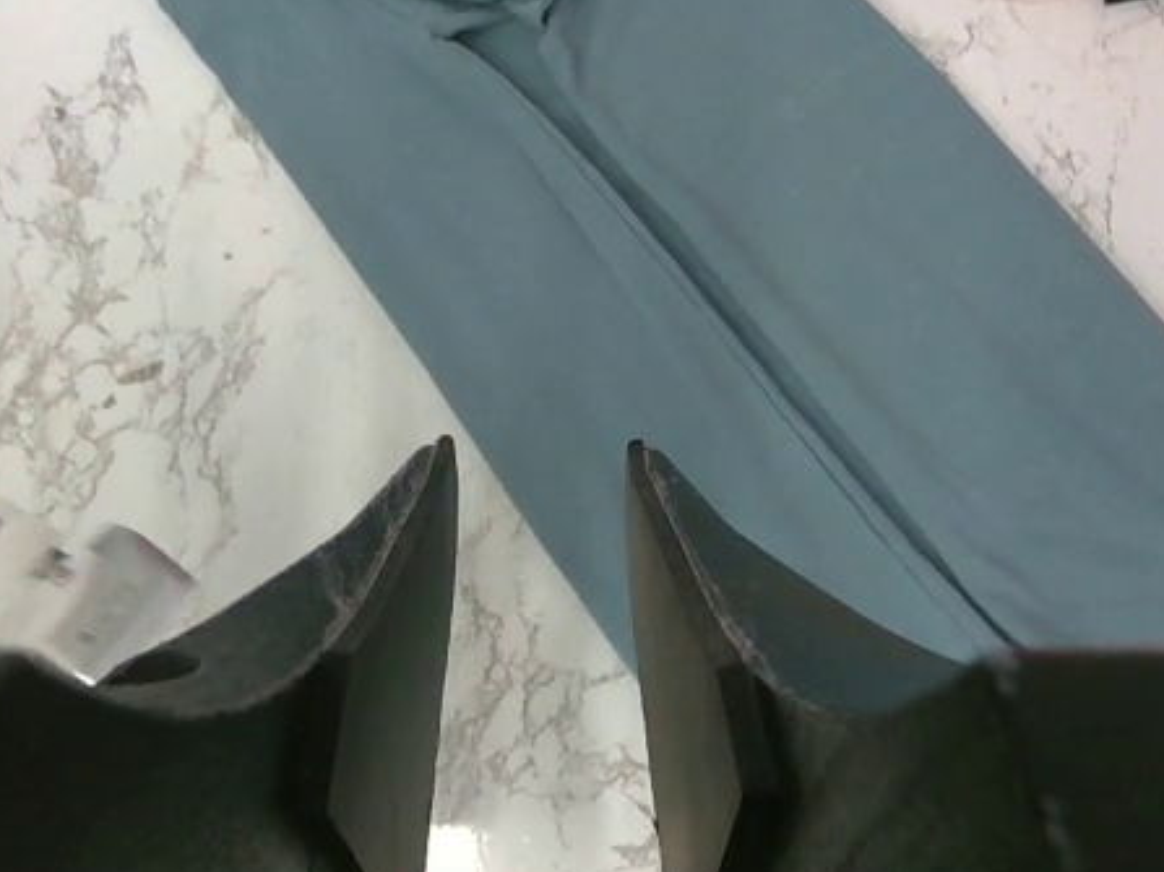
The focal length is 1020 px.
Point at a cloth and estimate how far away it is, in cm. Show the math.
Location: (644, 180)
Endpoints: (487, 460), (918, 55)
Size in the image = √((918 − 487)² + (460 − 55)²) = 591 px
Physical size ≈ 25.3 cm
Distance from the camera = focal length × physical size ÷ size in the image = 1020 × 25.3 ÷ 591 = 43.7 cm
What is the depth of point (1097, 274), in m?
0.40
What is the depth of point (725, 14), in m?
0.46
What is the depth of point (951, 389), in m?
0.40
